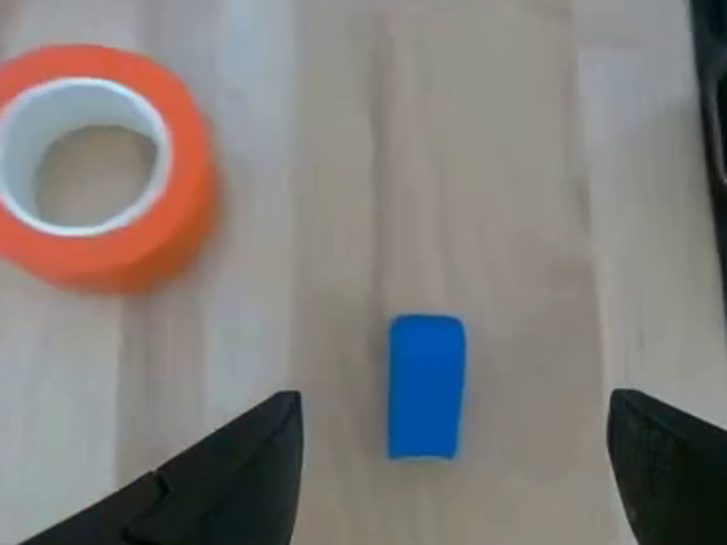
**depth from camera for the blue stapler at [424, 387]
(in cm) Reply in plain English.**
The depth is 16.5cm.

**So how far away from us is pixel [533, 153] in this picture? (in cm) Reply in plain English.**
Estimated at 20.6cm.

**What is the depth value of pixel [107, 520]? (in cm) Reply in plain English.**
It's 6.4cm away.

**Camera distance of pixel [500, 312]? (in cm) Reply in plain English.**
About 19.2cm.

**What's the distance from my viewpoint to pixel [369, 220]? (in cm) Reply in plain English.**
That's 19.5cm.

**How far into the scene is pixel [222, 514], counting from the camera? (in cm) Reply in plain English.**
7.0cm, roughly.

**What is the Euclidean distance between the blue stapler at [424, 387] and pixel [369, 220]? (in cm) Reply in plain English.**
5.6cm

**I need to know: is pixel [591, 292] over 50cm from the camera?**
No

